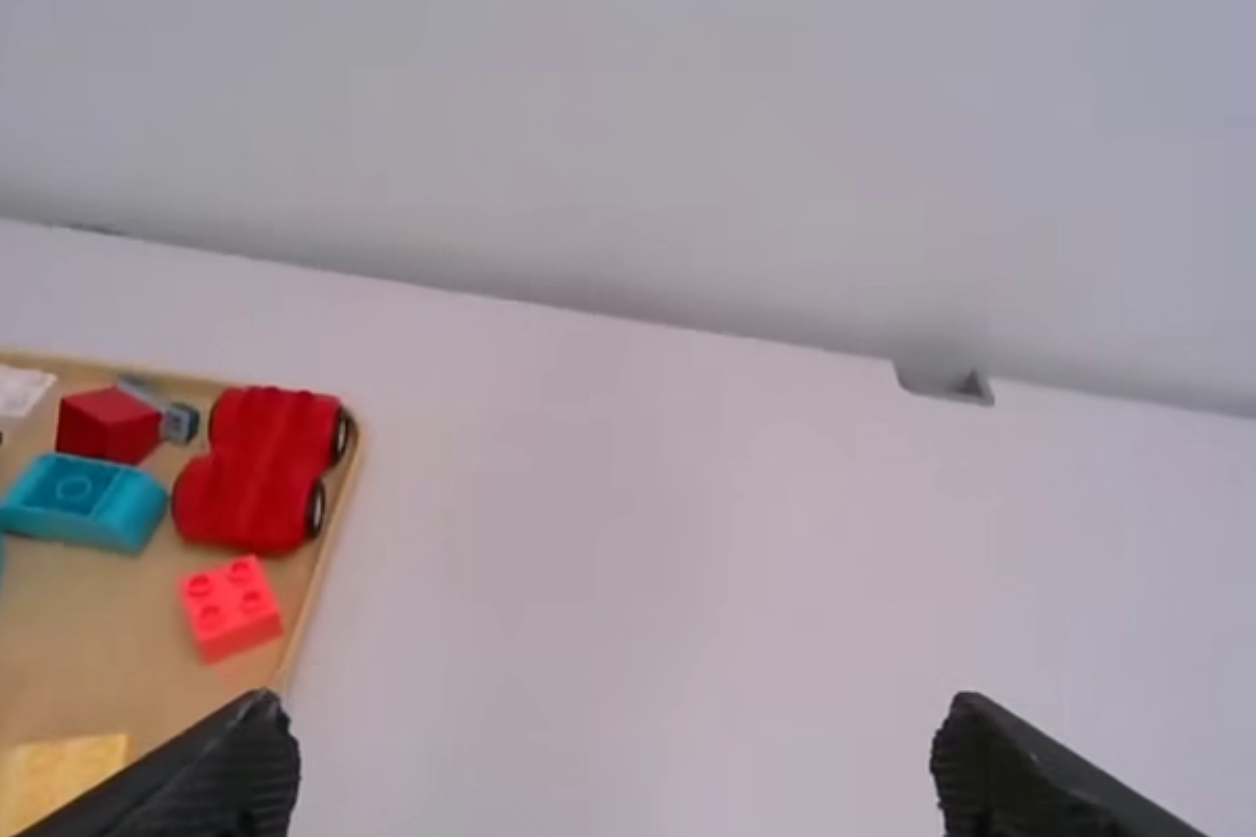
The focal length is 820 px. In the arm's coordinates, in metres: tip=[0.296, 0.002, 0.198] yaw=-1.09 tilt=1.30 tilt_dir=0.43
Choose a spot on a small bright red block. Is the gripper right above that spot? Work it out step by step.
Small bright red block: at (235, 603)
Where the gripper would land: below the picture
Offset right in the picture ≈ -0.122 m
Offset up in the picture ≈ 0.157 m
Picture right, in the arm's axes = (cos(yaw), sin(yaw)) = (cos(-1.09), sin(-1.09)) = (0.462, -0.887)
Picture up, in the arm's axes = (-sin(yaw), cos(yaw)) = (0.887, 0.462)
Move = offset right · picture right + offset up · picture up = -0.122 · (0.462, -0.887) + 0.157 · (0.887, 0.462) = (0.083, 0.181) m
Goal = tip + move = (0.296, 0.002) + (0.083, 0.181) = (0.379, 0.183) m
Distance to move = √(0.083² + 0.181²) = 0.199 m
Lined up (within 0.02 m)? 0.199 ≥ 0.02, so no
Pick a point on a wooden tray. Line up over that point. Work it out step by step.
Wooden tray: at (109, 655)
Where the gripper would land: below the picture
Offset right in the picture ≈ -0.170 m
Offset up in the picture ≈ 0.142 m
Picture right, in the arm's axes = (cos(yaw), sin(yaw)) = (cos(-1.09), sin(-1.09)) = (0.462, -0.887)
Picture up, in the arm's axes = (-sin(yaw), cos(yaw)) = (0.887, 0.462)
Move = offset right · picture right + offset up · picture up = -0.170 · (0.462, -0.887) + 0.142 · (0.887, 0.462) = (0.047, 0.216) m
Goal = tip + move = (0.296, 0.002) + (0.047, 0.216) = (0.343, 0.218) m
Distance to move = √(0.047² + 0.216²) = 0.221 m
Lined up to begin with (within 0.02 m)? 0.221 ≥ 0.02, so no
